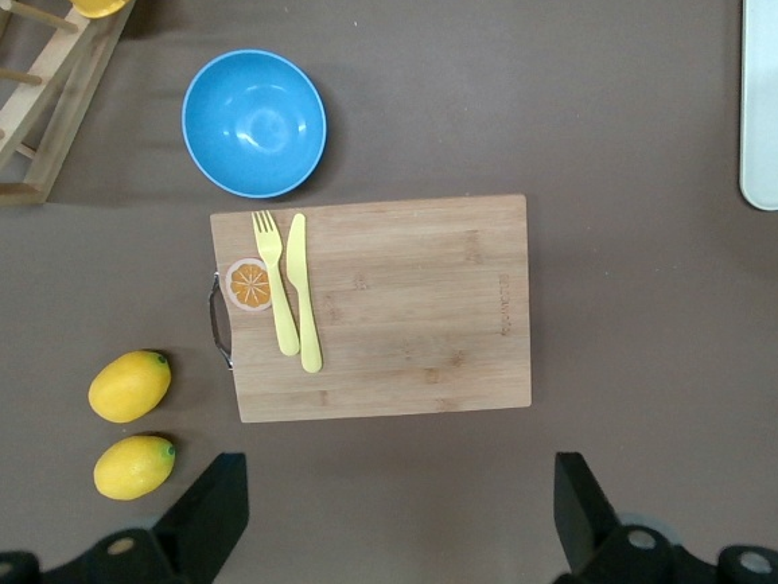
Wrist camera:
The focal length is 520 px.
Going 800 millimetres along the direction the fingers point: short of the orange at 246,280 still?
Nope.
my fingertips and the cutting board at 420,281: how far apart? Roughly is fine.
392 millimetres.
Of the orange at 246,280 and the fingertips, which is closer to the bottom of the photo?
The fingertips.
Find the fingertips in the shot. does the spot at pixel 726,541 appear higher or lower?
Lower.
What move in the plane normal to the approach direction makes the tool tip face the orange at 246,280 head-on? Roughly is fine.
Left by 188 millimetres; up by 14 millimetres.
